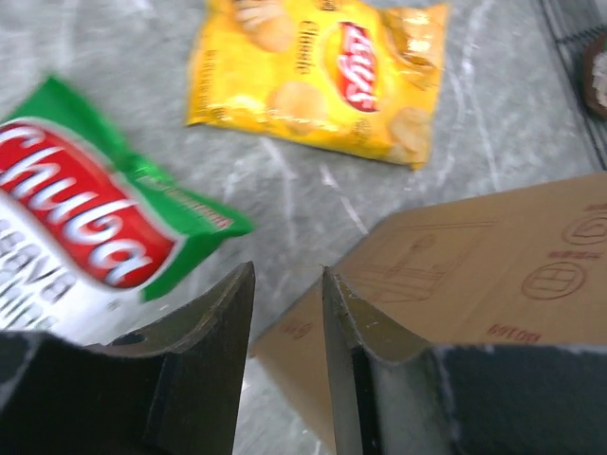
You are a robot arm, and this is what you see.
the green-red snack bag located at (101, 234) lateral offset from the fingertips (inches; positive means right): -4.1
the box located at (505, 267) lateral side relative to the gripper: right
fingertip distance (the yellow chip bag located at (334, 75)) (inches): 9.5
TCP to the green-red snack bag located at (101, 234) along tool axis (inches): 1.7
the box located at (505, 267) approach depth from fingertips (inches): 1.1
